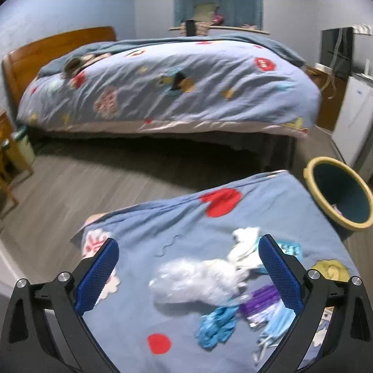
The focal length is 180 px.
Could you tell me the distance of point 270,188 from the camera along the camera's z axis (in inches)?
14.97

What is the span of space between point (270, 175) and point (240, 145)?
240 millimetres

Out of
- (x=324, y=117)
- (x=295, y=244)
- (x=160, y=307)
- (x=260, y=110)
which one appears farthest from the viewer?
(x=324, y=117)

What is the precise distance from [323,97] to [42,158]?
2.26 m

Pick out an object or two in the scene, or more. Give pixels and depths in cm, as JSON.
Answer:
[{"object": "cartoon-print blue cloth", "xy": [178, 229], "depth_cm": 32.1}]

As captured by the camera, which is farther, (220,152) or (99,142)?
(99,142)

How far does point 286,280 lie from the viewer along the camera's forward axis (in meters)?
0.07

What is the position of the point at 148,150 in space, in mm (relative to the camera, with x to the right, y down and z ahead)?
(-202, -196, 919)

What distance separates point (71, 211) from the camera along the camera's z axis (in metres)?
0.66

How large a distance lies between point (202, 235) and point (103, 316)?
0.761 feet

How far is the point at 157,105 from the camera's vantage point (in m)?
0.61

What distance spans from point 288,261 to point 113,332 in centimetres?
27.4

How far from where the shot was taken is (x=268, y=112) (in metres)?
0.43

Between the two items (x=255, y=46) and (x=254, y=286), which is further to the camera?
(x=255, y=46)

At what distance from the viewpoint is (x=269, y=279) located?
248 mm

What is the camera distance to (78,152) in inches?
38.57

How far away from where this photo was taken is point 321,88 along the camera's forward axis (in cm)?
93.4

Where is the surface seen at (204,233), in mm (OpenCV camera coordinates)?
(33, 87, 318)
